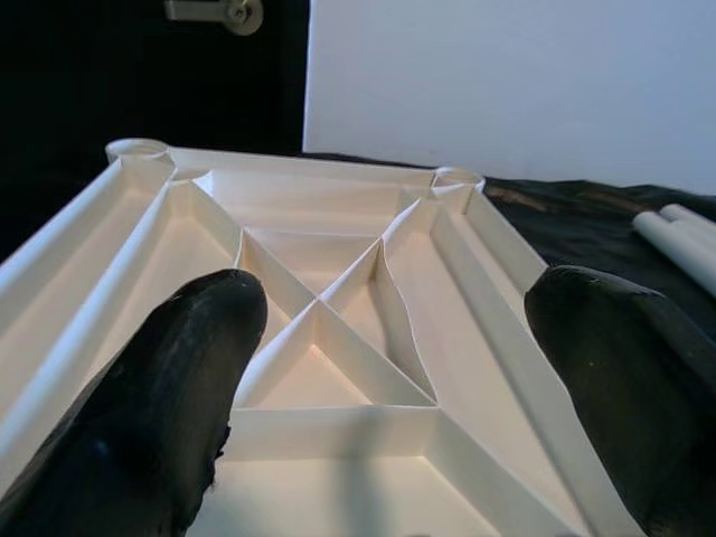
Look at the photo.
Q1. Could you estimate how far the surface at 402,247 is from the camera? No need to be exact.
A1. roughly 15 in

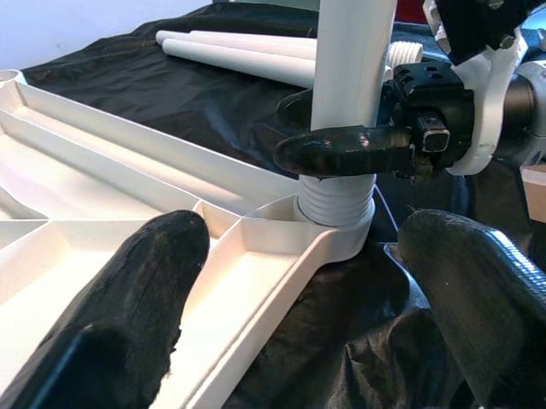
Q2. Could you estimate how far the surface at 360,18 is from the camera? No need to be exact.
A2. roughly 6 in

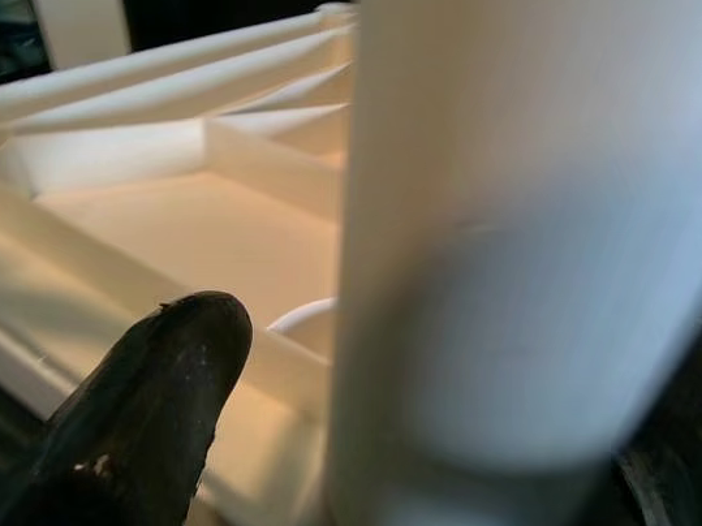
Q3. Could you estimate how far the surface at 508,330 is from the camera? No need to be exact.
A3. roughly 2 in

